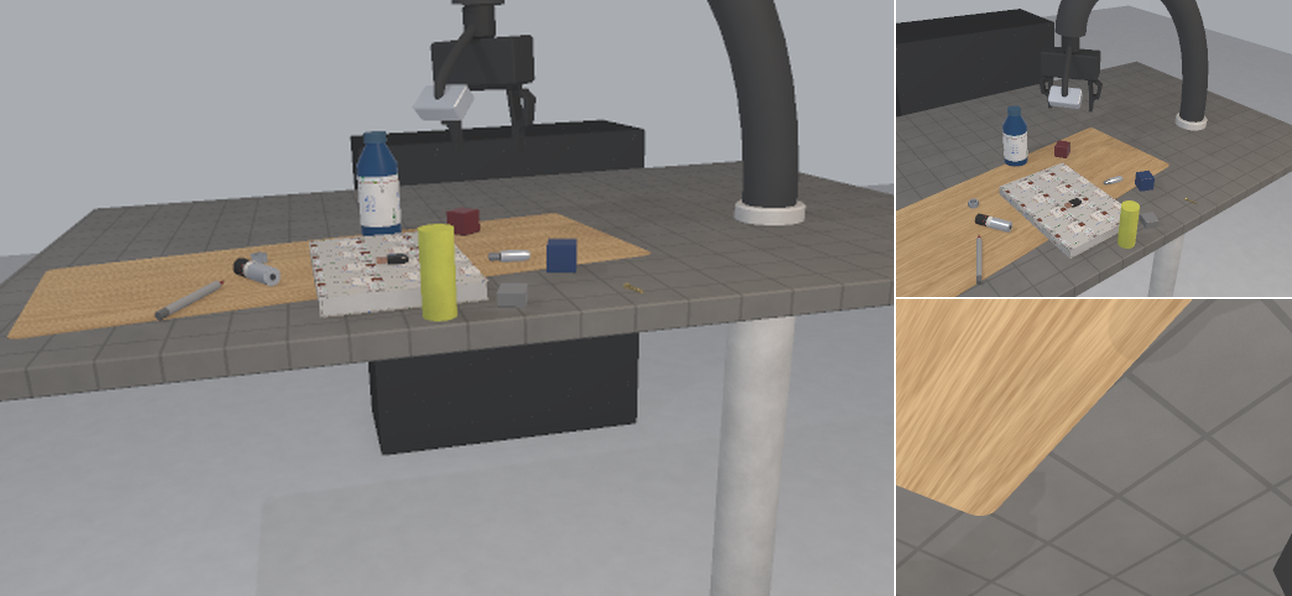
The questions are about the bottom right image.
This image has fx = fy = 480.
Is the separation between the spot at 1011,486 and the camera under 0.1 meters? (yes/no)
no
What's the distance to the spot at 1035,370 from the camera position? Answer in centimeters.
about 19.7 centimeters
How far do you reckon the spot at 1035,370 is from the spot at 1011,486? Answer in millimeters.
about 72 millimeters
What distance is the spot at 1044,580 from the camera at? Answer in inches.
about 12.1 inches
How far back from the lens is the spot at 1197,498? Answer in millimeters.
about 265 millimeters
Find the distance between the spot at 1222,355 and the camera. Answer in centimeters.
about 20.4 centimeters
